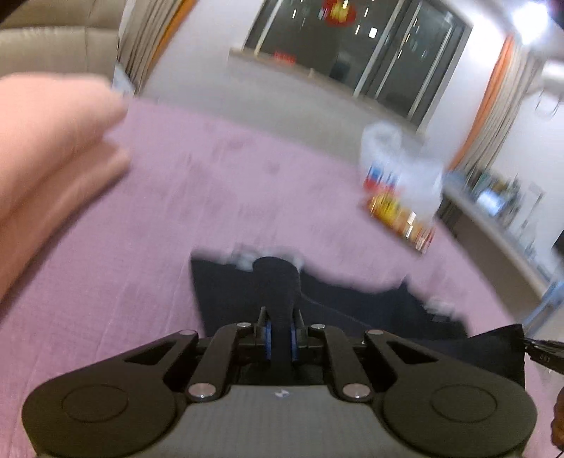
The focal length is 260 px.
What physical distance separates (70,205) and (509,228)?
8.618ft

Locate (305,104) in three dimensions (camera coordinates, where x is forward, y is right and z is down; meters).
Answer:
(1.658, 0.161, -1.028)

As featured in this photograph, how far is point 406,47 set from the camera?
4.800 ft

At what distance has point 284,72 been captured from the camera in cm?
151.5

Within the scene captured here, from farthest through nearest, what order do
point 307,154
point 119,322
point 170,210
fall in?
1. point 307,154
2. point 170,210
3. point 119,322

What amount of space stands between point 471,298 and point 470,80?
6.894ft

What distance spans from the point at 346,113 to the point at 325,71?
362 millimetres

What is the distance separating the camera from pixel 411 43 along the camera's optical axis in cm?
143.8

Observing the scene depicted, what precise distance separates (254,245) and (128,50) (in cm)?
174.5

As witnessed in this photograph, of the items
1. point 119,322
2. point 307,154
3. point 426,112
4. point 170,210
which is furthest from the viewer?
point 426,112

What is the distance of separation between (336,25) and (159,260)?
203.4 cm

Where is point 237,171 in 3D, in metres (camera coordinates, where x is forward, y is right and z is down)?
(0.678, -0.119, -0.209)

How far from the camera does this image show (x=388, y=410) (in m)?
0.052

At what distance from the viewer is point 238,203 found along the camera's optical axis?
548mm

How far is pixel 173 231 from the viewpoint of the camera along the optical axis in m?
0.401

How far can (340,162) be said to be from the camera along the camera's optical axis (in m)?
1.237

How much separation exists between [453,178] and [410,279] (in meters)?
1.933

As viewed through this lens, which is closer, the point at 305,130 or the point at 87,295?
the point at 87,295

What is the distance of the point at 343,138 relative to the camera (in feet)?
5.955

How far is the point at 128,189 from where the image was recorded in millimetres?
438

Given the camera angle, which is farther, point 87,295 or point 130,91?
point 130,91

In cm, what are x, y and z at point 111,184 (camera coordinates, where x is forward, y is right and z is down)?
(42.5, -33.1, -12.8)

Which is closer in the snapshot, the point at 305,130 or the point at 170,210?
the point at 170,210
